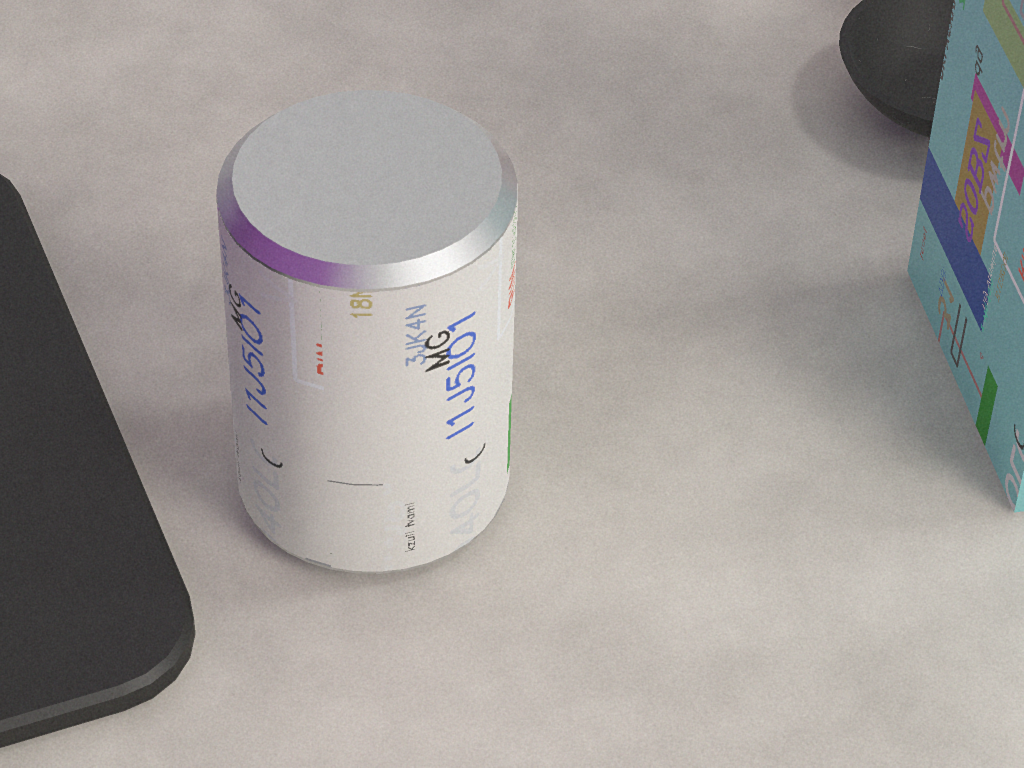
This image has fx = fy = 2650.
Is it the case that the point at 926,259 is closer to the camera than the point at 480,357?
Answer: no
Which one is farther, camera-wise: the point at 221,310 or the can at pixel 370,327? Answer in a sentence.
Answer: It would be the point at 221,310.
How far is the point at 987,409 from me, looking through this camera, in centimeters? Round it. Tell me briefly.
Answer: Roughly 73 cm.
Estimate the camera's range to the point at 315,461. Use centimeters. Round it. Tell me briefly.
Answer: 67 cm or so.
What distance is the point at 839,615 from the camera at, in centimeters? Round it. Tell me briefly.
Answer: Approximately 70 cm.
